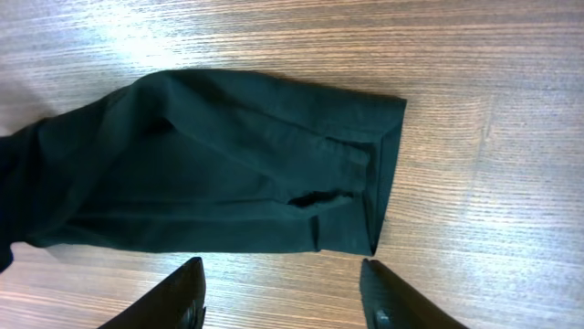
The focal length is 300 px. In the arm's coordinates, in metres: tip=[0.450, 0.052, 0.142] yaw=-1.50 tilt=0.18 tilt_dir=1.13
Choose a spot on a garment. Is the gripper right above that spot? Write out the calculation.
Garment: at (230, 161)
Going straight down, the gripper lands at: (316, 155)
Error right in the picture ≈ -0.069 m
Error up in the picture ≈ -0.013 m
Picture right, in the arm's axes = (cos(yaw), sin(yaw)) = (cos(-1.50), sin(-1.50)) = (0.071, -0.997)
Picture up, in the arm's axes = (-sin(yaw), cos(yaw)) = (0.997, 0.071)
Move = error right × picture right + error up × picture up = -0.069 × (0.071, -0.997) + (-0.013) × (0.997, 0.071) = (-0.018, 0.068) m
Goal = tip + move = (0.450, 0.052) + (-0.018, 0.068) = (0.432, 0.120) m
Length of the move = √((-0.018)² + 0.068²) = 0.070 m
Lined up (within 0.02 m)? 0.070 ≥ 0.02, so no
